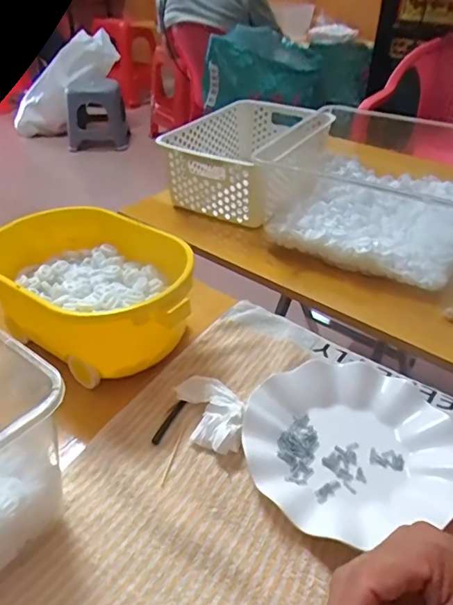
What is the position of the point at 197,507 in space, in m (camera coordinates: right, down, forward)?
(-0.023, 0.165, 0.380)

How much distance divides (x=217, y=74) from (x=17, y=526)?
4.638 ft

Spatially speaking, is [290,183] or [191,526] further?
[290,183]

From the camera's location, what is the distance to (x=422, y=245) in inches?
24.86

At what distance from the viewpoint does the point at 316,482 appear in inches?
15.31

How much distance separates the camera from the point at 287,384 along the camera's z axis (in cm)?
45.9

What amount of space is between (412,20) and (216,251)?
1.278 metres

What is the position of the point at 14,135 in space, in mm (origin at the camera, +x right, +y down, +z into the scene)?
(-1051, -830, 2348)

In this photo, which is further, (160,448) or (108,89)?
(108,89)

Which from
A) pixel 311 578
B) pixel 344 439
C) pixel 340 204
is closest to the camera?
pixel 311 578

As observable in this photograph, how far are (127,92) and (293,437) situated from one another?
263.7cm

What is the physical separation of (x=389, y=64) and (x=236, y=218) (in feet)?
4.201

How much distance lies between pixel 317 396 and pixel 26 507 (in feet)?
0.880

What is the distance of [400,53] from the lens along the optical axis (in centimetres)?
162.8

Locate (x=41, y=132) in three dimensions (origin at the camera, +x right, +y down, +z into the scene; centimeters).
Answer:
(-96.8, -88.8, 246.9)

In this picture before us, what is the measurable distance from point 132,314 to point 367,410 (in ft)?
0.788

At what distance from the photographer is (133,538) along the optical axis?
0.361 m

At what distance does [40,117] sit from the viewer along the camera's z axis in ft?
7.951

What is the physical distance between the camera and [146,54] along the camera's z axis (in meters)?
2.583

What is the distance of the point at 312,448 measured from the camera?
1.380 feet

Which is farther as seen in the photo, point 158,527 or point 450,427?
point 450,427

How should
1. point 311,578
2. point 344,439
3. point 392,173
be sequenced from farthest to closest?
point 392,173 > point 344,439 > point 311,578

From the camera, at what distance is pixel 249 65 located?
4.176 ft
